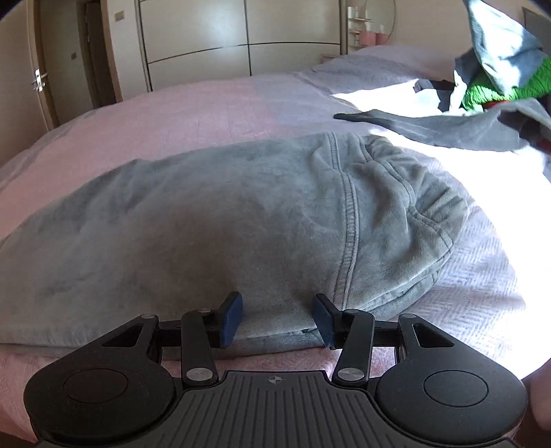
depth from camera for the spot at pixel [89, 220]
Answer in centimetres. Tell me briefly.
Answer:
The spot at pixel [89, 220] lies at roughly 23.2 centimeters from the camera.
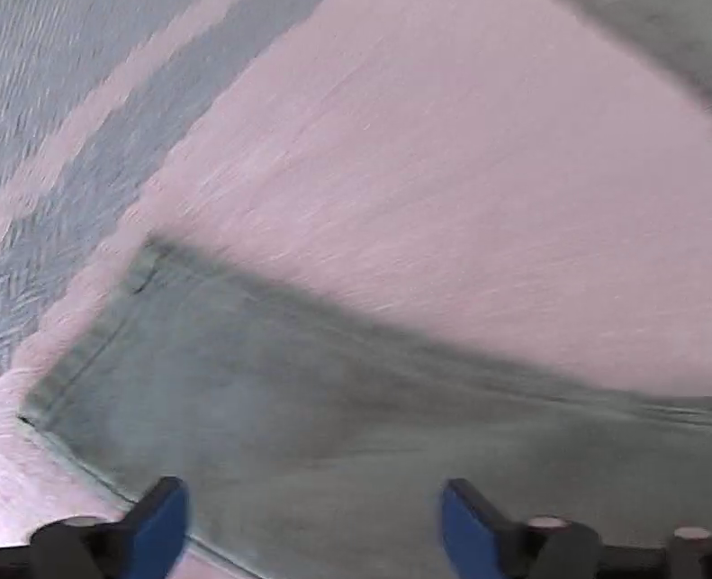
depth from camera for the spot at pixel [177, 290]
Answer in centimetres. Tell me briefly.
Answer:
The spot at pixel [177, 290] lies at roughly 38.3 centimeters from the camera.
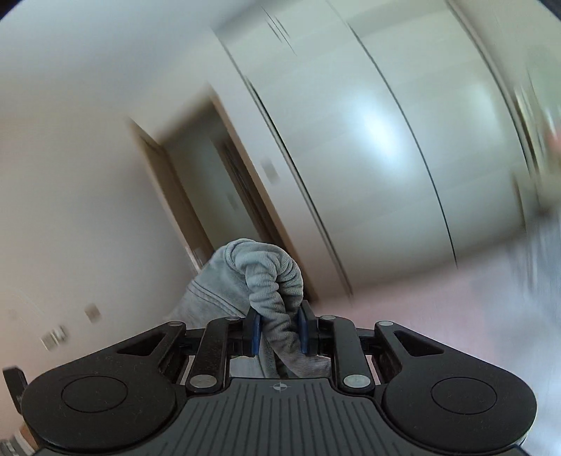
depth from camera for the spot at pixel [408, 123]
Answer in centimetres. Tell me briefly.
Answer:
The spot at pixel [408, 123] lies at roughly 154.7 centimeters from the camera.
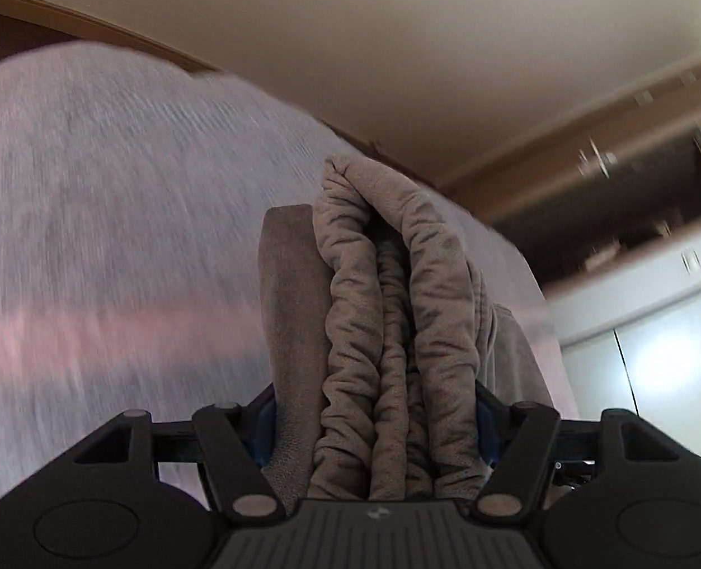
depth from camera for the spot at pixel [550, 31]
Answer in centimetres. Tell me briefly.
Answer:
The spot at pixel [550, 31] lies at roughly 128.4 centimeters from the camera.
